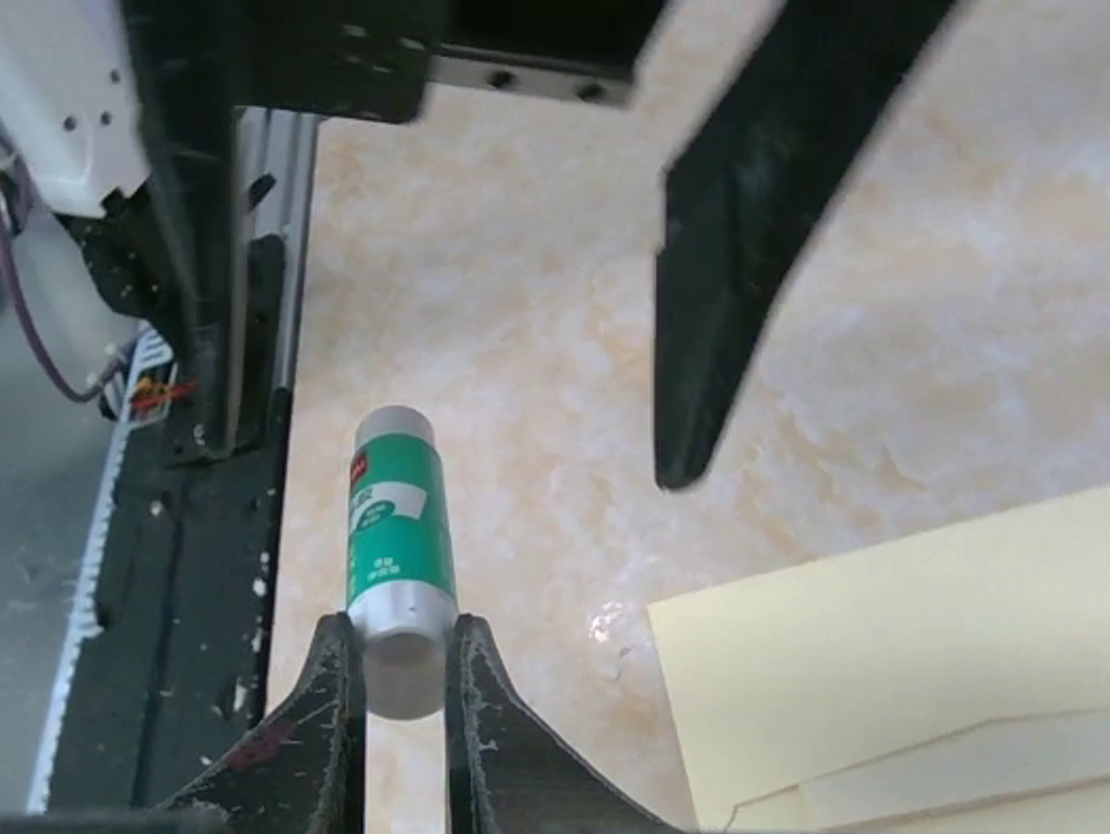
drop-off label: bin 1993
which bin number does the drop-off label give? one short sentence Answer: The drop-off label says bin 1993.
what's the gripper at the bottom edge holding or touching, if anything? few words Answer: The end of a glue stick
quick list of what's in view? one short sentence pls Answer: A green and white glue stick, a pale yellow paper item, black gripper fingers, and some robot hardware with a purple cable on a marbled surface.
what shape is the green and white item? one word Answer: Cylinder
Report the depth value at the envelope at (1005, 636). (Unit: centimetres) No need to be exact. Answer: 34 cm
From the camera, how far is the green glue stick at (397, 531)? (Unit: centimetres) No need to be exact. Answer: 16 cm
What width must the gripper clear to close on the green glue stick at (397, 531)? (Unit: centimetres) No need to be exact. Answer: 2 cm
